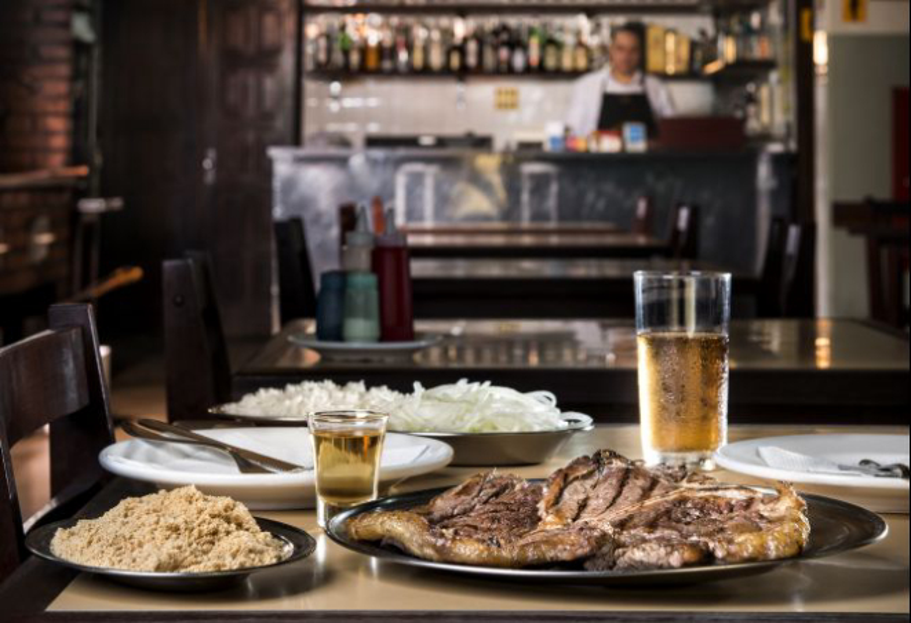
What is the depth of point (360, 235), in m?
2.463
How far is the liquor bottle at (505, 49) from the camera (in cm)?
1051.6
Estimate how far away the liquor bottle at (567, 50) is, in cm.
1055.5
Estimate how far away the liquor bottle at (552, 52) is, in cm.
1052.3
